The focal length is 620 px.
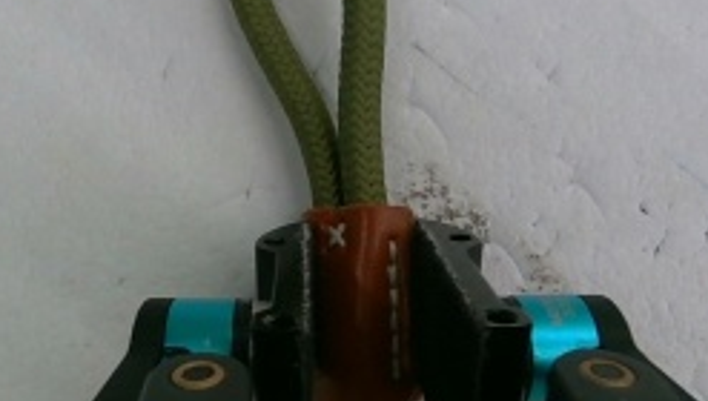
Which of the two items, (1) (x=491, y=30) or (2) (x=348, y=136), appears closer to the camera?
(2) (x=348, y=136)

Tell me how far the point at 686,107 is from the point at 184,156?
9.7 centimetres

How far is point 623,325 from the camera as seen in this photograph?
3.36 inches

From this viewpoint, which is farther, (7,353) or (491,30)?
(491,30)

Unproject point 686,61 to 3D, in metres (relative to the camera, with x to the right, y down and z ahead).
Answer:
(0.064, -0.027, 0.130)

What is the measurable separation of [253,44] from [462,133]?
0.043m

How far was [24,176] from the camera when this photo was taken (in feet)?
0.365

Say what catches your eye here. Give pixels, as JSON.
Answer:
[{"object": "green cord keychain", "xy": [362, 84]}]

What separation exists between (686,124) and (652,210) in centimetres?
1.8

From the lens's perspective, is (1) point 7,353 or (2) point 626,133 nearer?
(1) point 7,353

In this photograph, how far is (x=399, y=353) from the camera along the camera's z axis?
91mm

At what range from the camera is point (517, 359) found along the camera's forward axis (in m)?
0.073

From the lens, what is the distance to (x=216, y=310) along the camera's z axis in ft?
0.272

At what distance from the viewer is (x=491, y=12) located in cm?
12.7

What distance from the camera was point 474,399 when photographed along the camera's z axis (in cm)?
7.4

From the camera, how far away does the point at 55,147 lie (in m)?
0.113

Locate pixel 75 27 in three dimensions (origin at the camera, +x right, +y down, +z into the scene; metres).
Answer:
(-0.053, -0.033, 0.117)

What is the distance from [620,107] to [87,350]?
0.111m
